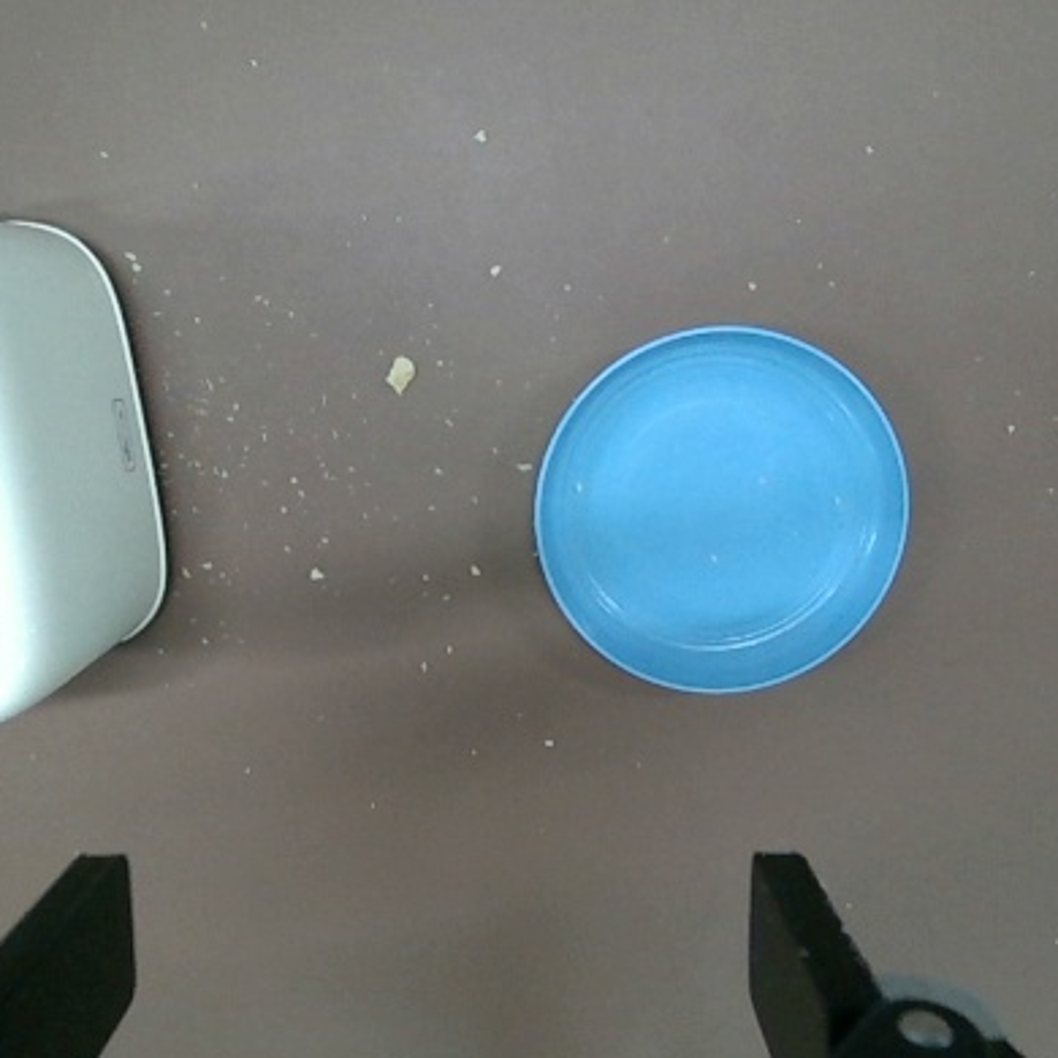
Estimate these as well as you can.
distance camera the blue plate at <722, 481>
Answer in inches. ~22.6 in
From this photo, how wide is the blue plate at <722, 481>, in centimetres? ~19.8 cm
